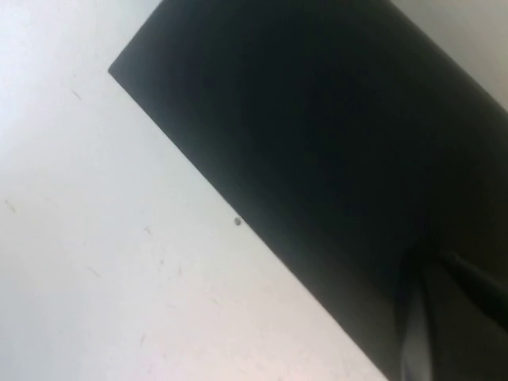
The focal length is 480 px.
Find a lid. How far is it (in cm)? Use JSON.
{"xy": [318, 142], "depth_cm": 17.1}
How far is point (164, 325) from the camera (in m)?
0.234
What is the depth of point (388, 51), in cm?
16.1
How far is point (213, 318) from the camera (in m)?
0.220
